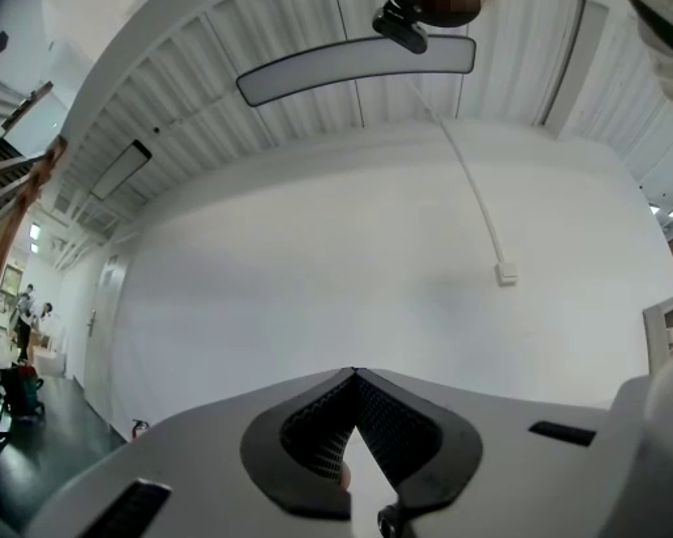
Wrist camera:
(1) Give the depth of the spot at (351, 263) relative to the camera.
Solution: 882 mm
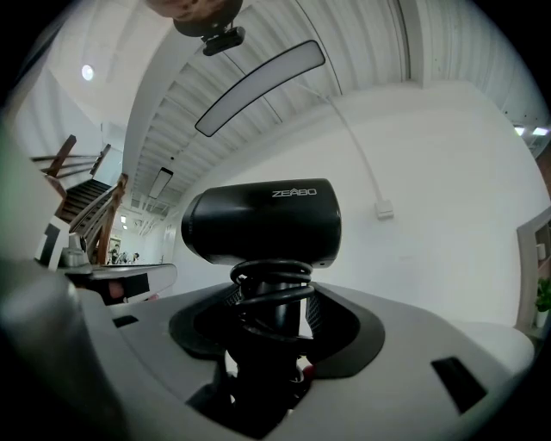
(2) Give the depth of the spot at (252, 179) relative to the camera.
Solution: 1227 mm
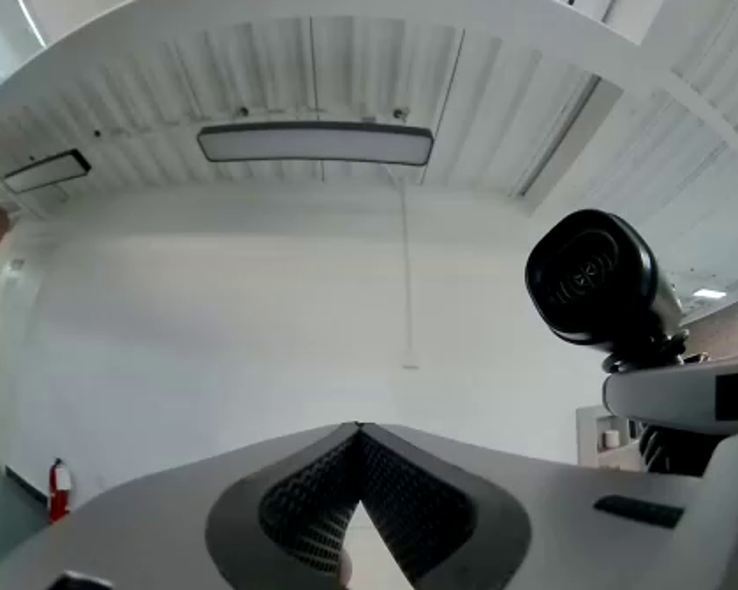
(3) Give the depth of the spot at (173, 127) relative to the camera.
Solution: 1286 mm
